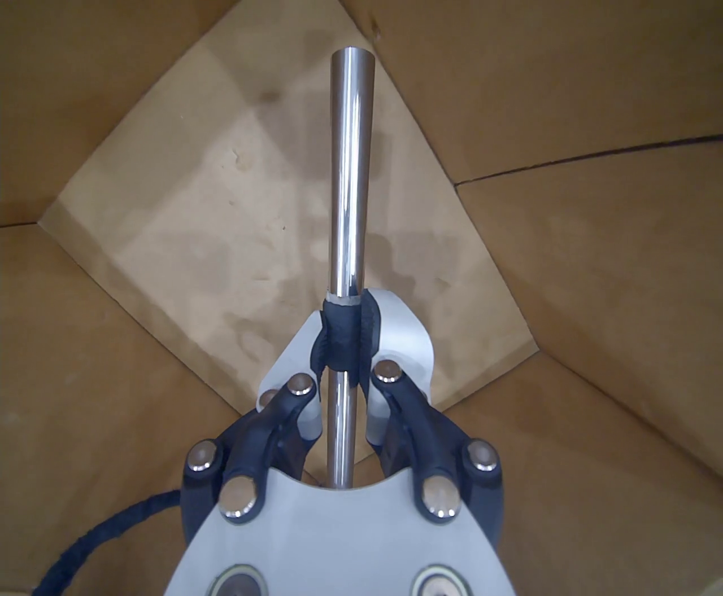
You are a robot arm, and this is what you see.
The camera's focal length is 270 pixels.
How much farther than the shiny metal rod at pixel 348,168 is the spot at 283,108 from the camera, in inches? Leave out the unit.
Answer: 1.7
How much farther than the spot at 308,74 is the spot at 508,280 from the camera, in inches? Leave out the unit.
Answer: 1.5
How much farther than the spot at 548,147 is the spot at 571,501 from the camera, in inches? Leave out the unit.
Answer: 1.9
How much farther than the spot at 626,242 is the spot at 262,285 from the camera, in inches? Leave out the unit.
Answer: 3.9
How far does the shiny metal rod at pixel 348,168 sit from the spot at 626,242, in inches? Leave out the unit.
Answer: 3.8
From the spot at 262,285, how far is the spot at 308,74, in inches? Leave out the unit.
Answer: 4.9
